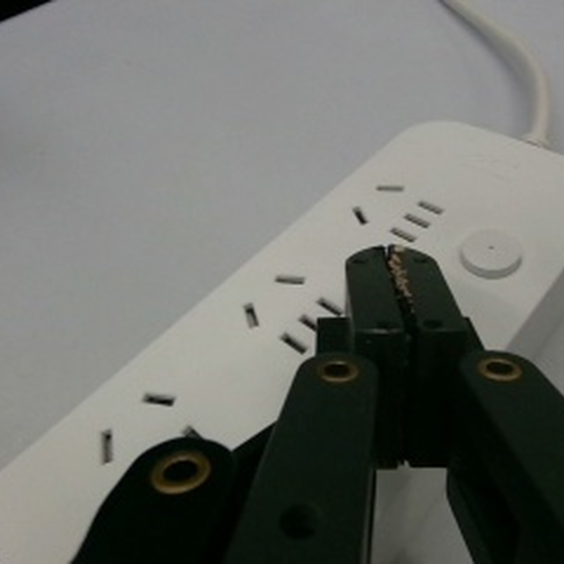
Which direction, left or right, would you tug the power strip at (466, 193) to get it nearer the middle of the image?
left
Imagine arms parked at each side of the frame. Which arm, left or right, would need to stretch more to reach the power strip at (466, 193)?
left
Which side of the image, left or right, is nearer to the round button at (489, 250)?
right
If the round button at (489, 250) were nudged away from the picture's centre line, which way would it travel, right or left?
right
